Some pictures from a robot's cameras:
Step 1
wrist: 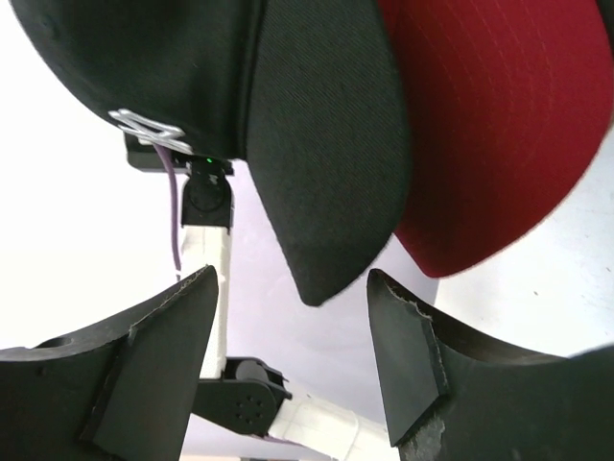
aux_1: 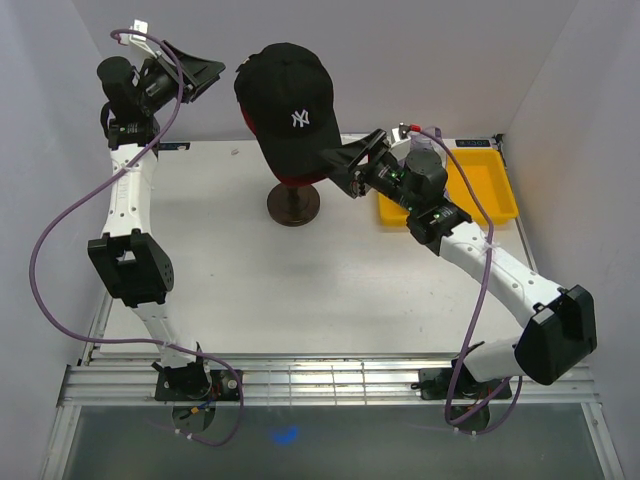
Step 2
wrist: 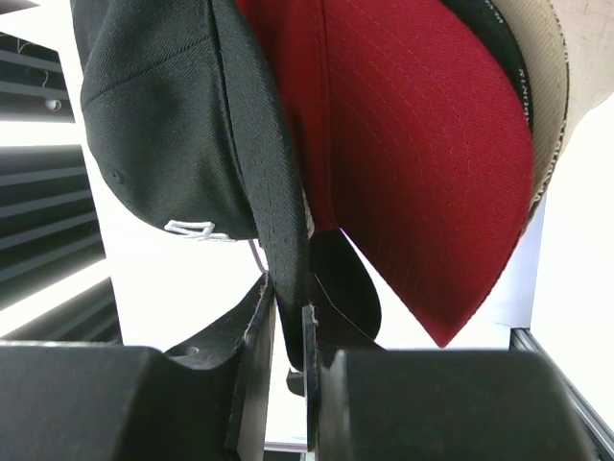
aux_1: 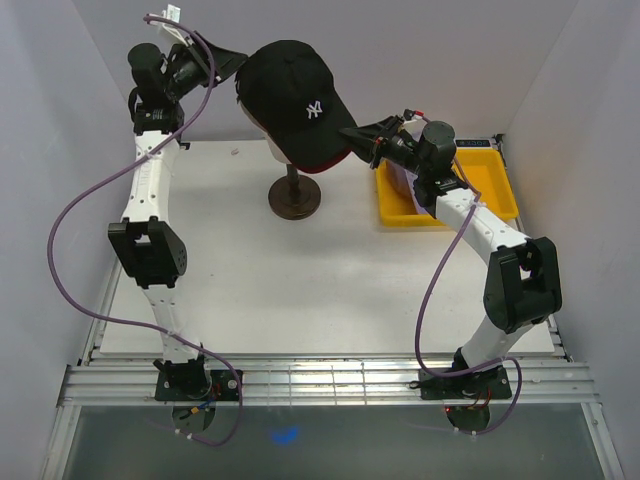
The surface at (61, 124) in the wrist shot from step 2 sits 82 inches from the camera.
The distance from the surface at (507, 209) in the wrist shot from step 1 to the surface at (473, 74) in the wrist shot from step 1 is 2 inches.
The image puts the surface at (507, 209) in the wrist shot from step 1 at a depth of 5 inches.
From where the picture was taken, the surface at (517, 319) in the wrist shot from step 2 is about 32 inches away.
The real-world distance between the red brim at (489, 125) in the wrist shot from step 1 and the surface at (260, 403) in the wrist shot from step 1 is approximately 16 inches.
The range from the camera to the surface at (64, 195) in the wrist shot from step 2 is 85 inches.
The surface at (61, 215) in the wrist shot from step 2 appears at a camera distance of 85 inches.
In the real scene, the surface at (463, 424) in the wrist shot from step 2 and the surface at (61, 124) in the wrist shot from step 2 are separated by 100 inches, point to point.
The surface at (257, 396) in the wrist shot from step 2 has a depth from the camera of 3 inches.
